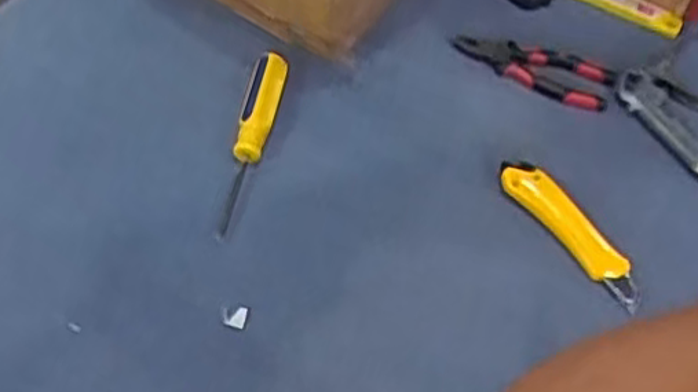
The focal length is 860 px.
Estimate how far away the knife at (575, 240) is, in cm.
72.7
